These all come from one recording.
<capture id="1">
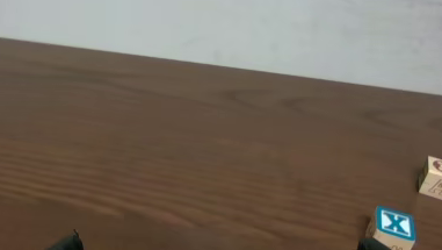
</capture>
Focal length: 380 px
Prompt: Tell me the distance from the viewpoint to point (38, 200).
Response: roughly 330 mm

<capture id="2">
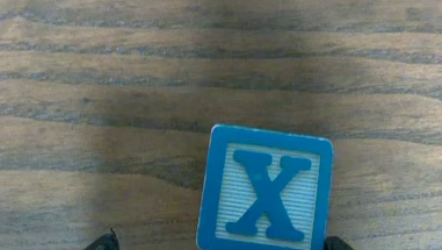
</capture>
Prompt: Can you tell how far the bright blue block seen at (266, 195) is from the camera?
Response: roughly 88 mm

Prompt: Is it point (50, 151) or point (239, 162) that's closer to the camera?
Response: point (239, 162)

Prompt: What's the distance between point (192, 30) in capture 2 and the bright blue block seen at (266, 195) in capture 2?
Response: roughly 64 mm

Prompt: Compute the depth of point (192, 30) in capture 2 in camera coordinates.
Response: roughly 125 mm

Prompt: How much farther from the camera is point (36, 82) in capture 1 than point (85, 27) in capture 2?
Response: 392 mm

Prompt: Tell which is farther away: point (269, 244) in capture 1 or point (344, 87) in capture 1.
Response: point (344, 87) in capture 1

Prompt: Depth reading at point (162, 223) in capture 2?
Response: roughly 118 mm

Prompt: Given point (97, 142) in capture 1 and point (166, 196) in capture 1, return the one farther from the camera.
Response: point (97, 142) in capture 1

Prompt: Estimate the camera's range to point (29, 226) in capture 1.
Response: roughly 305 mm

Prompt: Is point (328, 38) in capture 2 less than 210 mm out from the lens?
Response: yes

